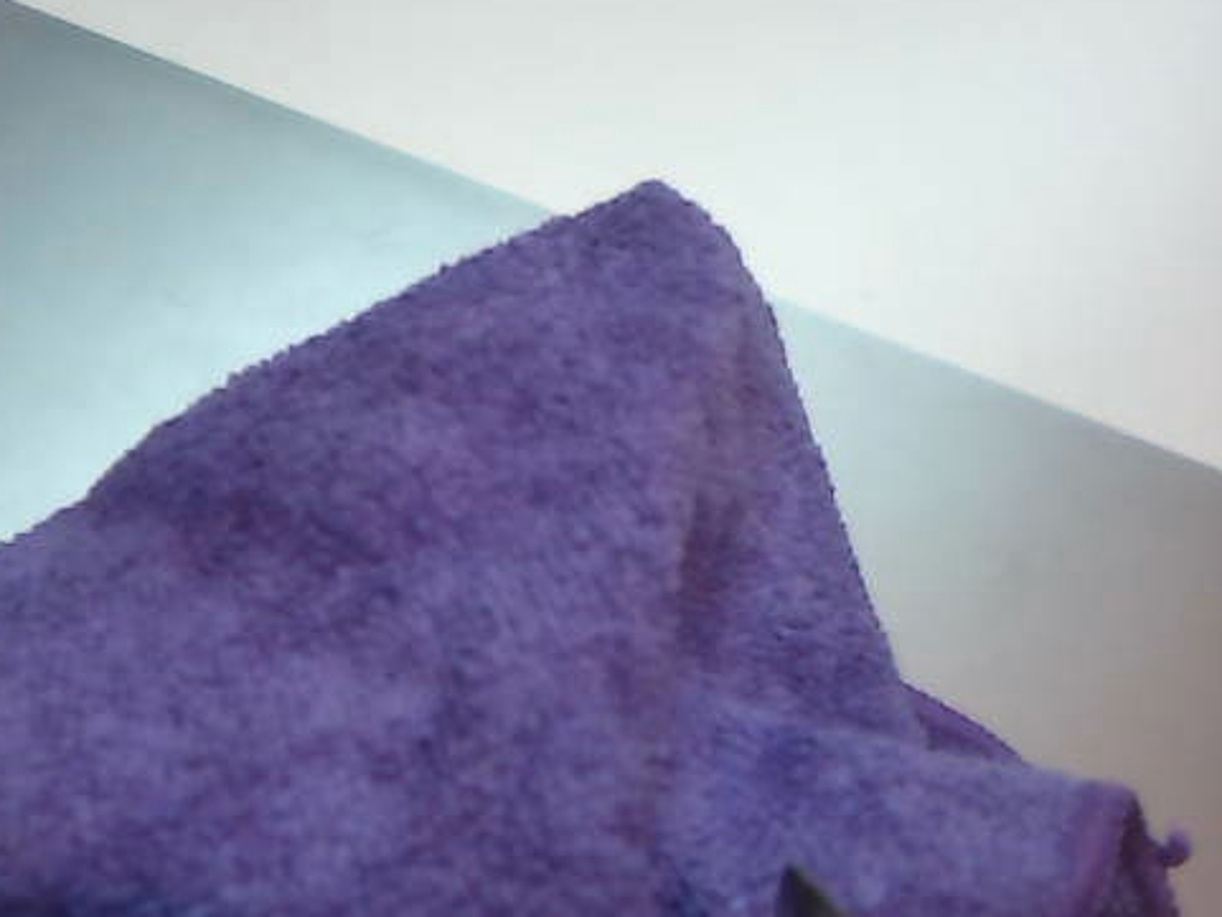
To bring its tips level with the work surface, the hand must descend 9.9 centimetres.
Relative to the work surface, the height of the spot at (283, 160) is 2.1 centimetres.
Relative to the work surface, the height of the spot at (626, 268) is 7.8 centimetres.
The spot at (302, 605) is 6.9 centimetres above the work surface.
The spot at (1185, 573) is 1.9 centimetres above the work surface.
